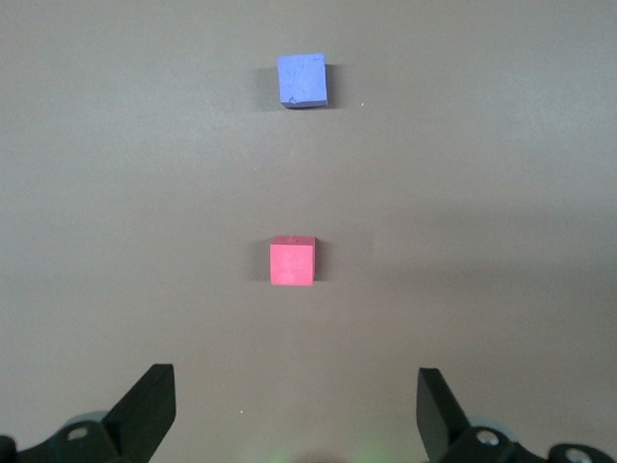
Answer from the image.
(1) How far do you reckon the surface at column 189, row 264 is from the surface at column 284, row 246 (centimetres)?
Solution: Roughly 17.3cm.
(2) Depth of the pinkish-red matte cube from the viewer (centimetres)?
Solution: Roughly 58.0cm.
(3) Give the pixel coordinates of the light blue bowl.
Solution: No light blue bowl in view, so I can't say.
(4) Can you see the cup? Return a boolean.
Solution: False
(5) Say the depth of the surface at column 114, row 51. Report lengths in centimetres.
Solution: Roughly 60.3cm.
